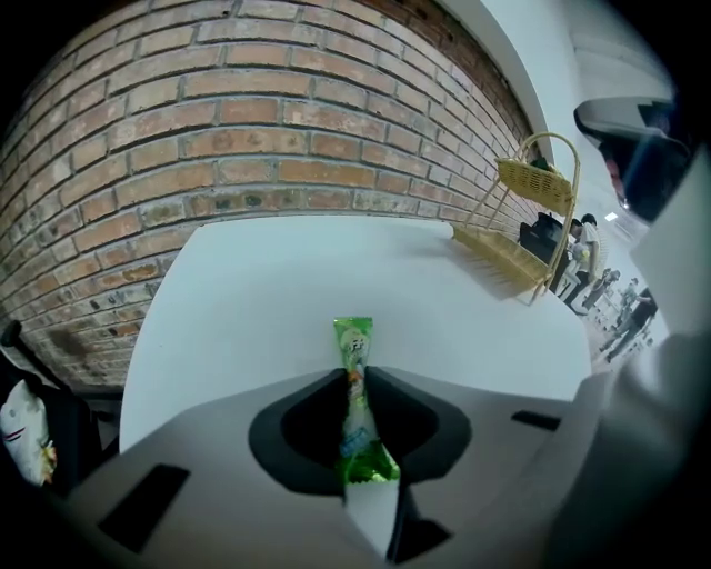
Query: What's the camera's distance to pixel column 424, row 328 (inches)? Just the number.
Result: 6.4
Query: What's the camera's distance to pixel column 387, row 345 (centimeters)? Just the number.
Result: 14.3
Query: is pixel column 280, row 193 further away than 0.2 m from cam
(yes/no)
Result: Yes.
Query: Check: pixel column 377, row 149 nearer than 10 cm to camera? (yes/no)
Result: No.
